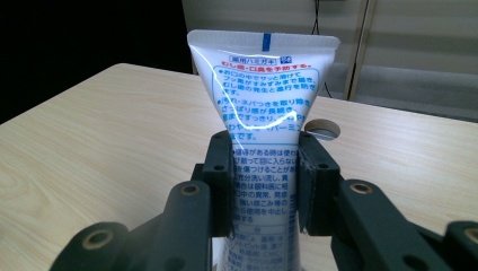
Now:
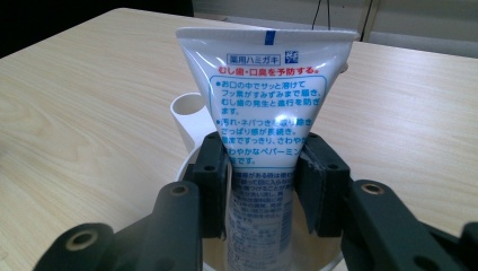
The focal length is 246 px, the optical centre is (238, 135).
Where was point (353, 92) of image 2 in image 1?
[346, 161]
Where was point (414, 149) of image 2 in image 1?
hidden
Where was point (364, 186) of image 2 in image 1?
on the gripper
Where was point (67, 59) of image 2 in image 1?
[67, 123]
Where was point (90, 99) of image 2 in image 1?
[89, 172]
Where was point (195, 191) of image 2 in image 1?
on the gripper
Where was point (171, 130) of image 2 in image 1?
hidden
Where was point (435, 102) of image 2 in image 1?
[427, 172]
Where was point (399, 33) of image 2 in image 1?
[389, 66]
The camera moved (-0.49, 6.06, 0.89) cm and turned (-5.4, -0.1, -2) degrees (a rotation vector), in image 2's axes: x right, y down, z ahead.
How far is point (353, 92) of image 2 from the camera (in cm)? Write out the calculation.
In image 1: (346, 161)
Lens distortion: small
With the camera's turn undone = (346, 161) rotated by (5.4, 0.1, 2) degrees = (345, 141)
Shift in y = 141 - 92 = 49 px
Pixels from centre = 141 - 135 = 6 px
Depth = (focal length · move down - pixels from centre · move ahead) / shift = (246 · 6.06 - 6 · 0.89) / 49 = (1490.76 - 5.34) / 49 = 1485.42 / 49 = 30.3 cm
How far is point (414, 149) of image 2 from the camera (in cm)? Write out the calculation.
In image 1: hidden, so can't triangulate
Depth ≈ 22.8 cm
